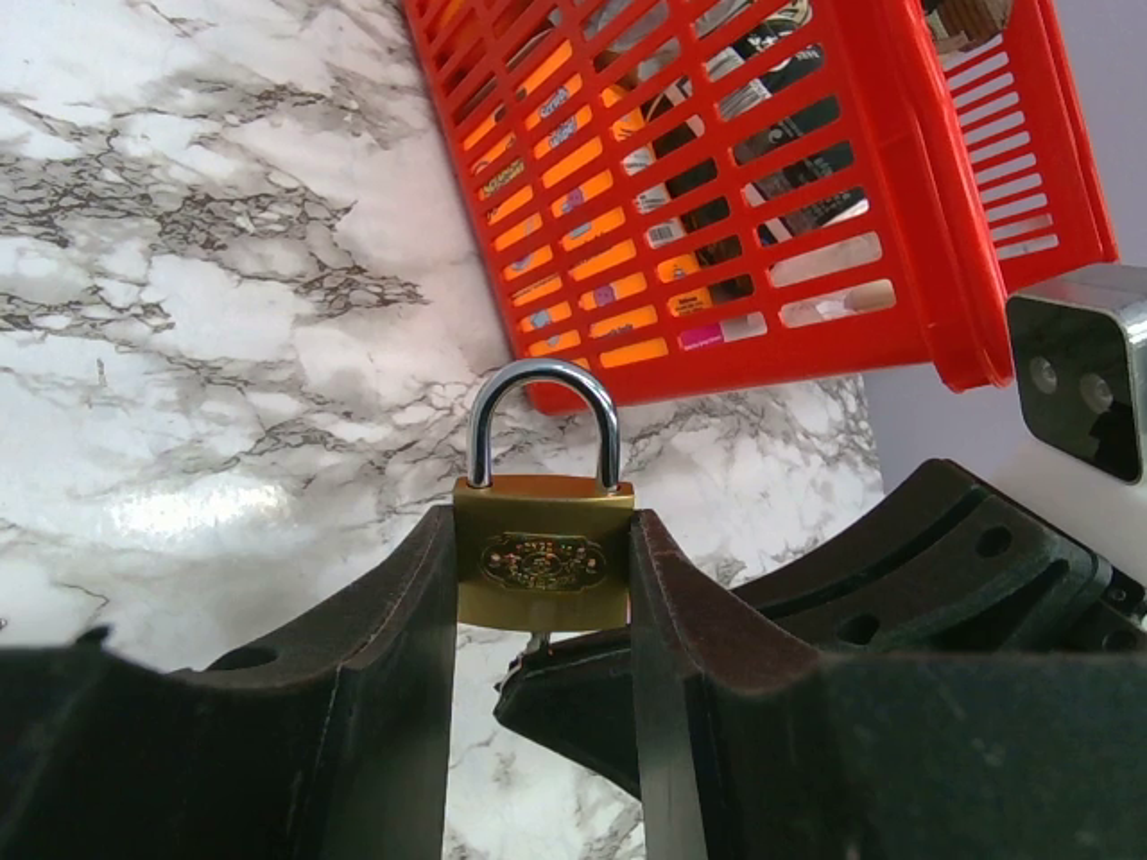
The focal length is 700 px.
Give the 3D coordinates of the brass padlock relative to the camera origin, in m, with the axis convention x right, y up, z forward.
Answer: [-0.007, -0.020, 0.142]
